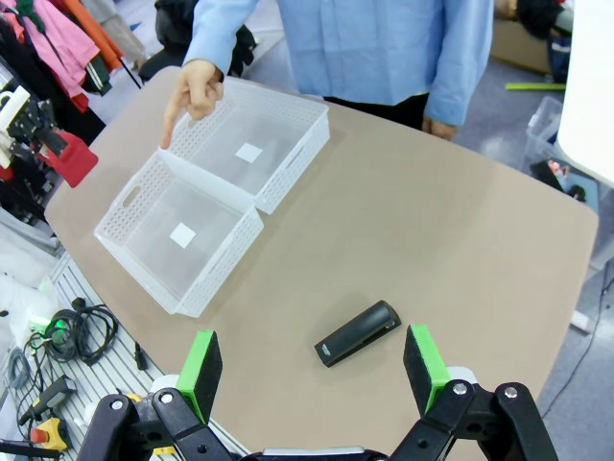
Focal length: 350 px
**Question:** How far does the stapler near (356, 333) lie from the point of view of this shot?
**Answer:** About 426 millimeters.

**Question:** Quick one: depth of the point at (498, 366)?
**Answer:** About 401 millimeters.

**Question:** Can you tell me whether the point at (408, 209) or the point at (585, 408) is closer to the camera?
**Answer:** The point at (408, 209).

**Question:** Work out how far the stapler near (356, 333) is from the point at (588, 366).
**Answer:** About 1319 millimeters.

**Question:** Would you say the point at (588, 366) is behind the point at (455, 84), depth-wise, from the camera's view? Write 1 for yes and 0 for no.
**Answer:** 1

